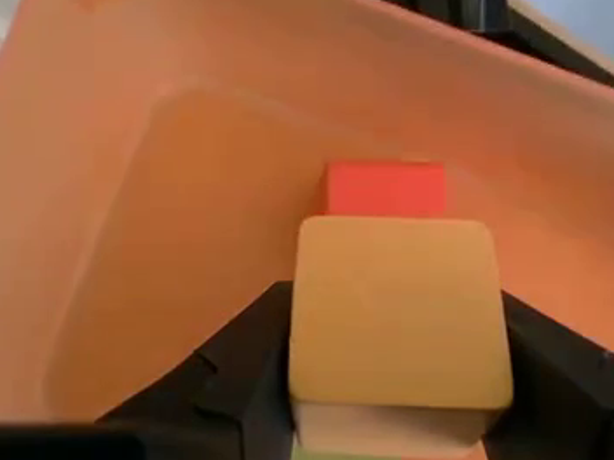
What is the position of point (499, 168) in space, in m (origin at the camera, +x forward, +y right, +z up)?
(0.169, 0.058, 0.019)

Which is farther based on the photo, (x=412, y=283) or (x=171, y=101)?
(x=171, y=101)

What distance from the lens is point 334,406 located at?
77mm

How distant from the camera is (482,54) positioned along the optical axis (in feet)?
0.379

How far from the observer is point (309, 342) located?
7.9 centimetres

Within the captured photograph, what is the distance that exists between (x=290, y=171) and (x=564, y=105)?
0.272 ft

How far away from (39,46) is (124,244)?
7.3 cm

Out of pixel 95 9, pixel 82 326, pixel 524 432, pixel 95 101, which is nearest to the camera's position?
pixel 524 432

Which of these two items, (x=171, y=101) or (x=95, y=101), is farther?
(x=171, y=101)

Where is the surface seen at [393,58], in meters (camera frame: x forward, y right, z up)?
(0.128, 0.020, 0.040)

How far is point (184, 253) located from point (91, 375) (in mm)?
45

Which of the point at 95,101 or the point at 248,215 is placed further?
the point at 248,215

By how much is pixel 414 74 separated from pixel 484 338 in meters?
0.074

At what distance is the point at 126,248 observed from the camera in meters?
0.173

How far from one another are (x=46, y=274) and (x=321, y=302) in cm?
10.9

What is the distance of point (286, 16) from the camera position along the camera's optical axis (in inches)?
4.91

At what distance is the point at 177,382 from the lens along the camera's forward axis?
6.6 centimetres

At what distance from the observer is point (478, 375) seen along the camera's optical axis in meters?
0.077

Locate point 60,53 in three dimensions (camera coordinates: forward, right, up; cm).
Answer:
(11.9, -5.2, 3.8)

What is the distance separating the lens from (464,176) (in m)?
0.178

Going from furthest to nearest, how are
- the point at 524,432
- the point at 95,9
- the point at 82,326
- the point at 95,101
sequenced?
1. the point at 82,326
2. the point at 95,101
3. the point at 95,9
4. the point at 524,432

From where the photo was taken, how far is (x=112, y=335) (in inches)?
6.72

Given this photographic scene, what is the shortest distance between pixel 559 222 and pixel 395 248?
11.7 centimetres
